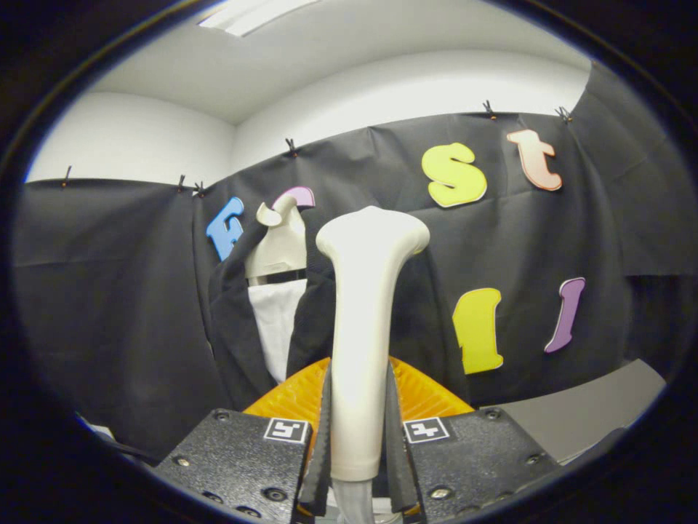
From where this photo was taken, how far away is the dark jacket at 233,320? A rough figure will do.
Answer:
roughly 32 cm
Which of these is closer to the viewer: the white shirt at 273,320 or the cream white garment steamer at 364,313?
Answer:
the cream white garment steamer
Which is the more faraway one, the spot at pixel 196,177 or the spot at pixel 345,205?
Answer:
the spot at pixel 196,177
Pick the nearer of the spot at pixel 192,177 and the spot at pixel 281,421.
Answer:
the spot at pixel 281,421
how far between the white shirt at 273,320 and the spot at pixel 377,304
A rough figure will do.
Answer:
roughly 23 cm
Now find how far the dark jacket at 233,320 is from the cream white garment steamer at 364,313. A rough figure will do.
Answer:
roughly 28 cm
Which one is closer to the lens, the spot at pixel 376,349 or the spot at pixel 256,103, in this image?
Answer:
the spot at pixel 376,349
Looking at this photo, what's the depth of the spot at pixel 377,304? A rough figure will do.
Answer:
roughly 13 cm
